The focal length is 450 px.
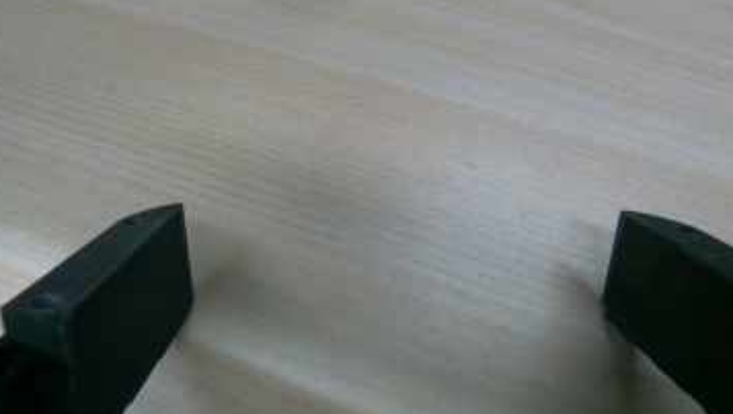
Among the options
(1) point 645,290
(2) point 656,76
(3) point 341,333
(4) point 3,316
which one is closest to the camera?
(4) point 3,316

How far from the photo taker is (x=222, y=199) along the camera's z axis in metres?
0.110

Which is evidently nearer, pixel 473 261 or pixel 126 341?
pixel 126 341

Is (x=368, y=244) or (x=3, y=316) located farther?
(x=368, y=244)

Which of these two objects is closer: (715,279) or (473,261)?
(715,279)

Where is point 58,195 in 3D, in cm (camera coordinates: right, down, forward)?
(-7.7, -0.3, 10.9)

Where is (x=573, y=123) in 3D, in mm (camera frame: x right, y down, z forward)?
(56, -23, 122)

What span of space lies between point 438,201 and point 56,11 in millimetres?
135

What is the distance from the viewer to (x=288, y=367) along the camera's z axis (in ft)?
0.306

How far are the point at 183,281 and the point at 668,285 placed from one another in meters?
0.083

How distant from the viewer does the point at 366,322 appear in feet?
0.321

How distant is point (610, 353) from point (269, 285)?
0.075m

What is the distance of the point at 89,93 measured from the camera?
123 mm

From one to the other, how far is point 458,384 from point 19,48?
0.155 meters

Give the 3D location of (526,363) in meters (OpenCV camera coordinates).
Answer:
(0.033, 0.033, 0.095)

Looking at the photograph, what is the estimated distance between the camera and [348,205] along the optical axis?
110 mm

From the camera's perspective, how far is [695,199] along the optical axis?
11.3cm

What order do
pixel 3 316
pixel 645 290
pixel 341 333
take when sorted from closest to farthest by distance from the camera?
pixel 3 316 < pixel 645 290 < pixel 341 333

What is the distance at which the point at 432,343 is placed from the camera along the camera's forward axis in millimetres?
96

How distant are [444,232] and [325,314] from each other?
34mm

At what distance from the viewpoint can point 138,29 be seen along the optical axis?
0.134m

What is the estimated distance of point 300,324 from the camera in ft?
0.319

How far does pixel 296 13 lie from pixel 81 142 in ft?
0.241
